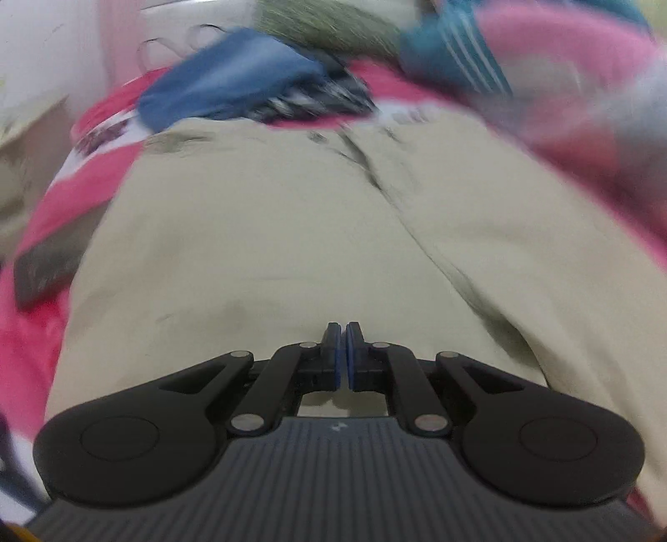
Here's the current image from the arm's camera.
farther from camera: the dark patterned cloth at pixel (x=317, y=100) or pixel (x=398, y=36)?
pixel (x=398, y=36)
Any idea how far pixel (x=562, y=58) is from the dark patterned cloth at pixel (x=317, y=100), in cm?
37.9
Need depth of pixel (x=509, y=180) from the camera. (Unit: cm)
28.8
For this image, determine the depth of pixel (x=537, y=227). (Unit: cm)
23.1
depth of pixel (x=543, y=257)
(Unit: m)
0.201
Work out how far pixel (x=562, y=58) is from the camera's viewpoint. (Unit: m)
0.289
